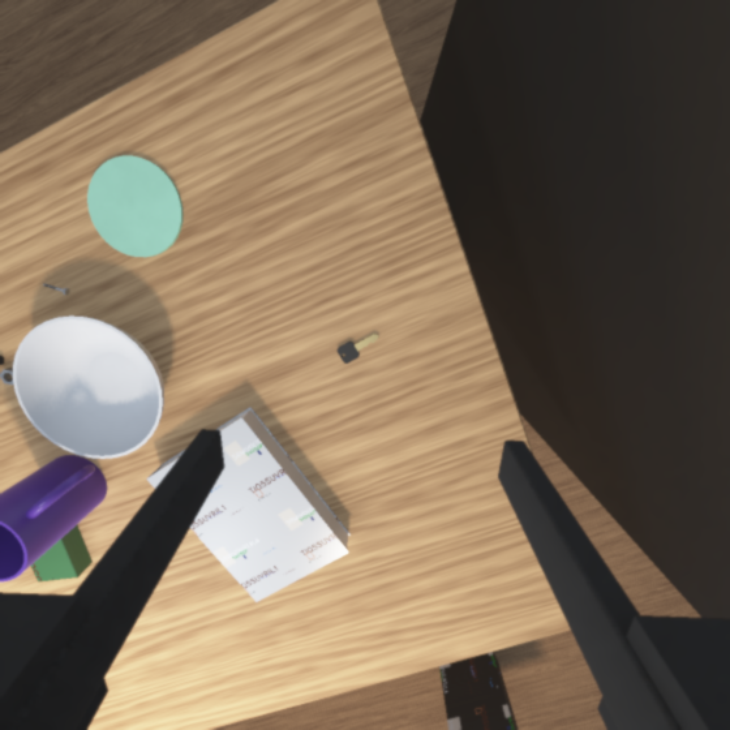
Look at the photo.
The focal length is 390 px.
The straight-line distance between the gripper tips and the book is 36 cm.
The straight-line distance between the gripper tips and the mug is 43 cm.
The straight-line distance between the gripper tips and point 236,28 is 40 cm.
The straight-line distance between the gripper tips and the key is 29 cm.
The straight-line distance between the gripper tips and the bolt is 42 cm.
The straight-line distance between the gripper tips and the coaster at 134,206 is 38 cm.
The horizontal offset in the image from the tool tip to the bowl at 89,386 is 30 cm to the left.
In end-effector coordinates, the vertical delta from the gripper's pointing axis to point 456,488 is 23 cm down.
